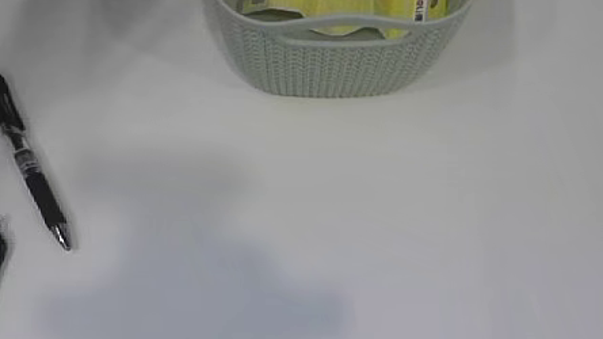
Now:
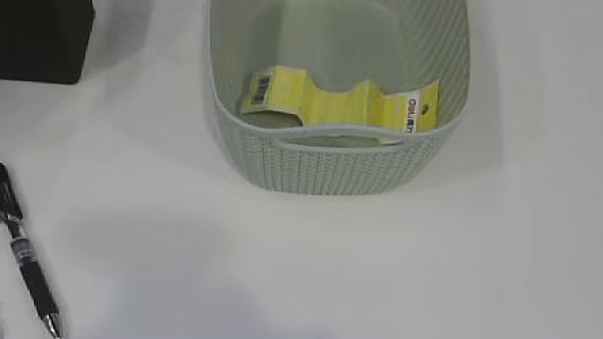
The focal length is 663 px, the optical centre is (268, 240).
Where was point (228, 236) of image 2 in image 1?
[233, 142]
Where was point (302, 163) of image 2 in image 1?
[307, 61]
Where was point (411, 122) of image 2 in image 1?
[420, 16]
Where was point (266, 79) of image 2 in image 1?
out of view
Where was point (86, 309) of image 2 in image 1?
[93, 219]
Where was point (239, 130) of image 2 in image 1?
[240, 27]
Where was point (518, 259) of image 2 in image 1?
[530, 156]
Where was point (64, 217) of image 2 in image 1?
[66, 128]
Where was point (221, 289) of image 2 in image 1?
[228, 196]
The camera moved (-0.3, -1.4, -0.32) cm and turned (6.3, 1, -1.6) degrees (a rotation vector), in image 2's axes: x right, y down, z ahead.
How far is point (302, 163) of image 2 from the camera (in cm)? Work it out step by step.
In image 1: (307, 61)
Lens distortion: small
With the camera's turn undone = (307, 61) rotated by (-6.3, -1, 1.6) degrees = (298, 138)
Disparity in y = 138 - 163 = -25 px
Pixels from centre = 138 - 240 = -102 px
Depth = (focal length * move down - pixels from centre * move ahead) / disparity = (663 * (-1.4) - (-102) * (-0.32)) / (-25) = (-928.2 - 32.64) / (-25) = -960.84 / (-25) = 38.4 cm
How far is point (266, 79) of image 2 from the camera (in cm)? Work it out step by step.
In image 1: out of view, so can't triangulate
Depth by eye ≈ 47.1 cm
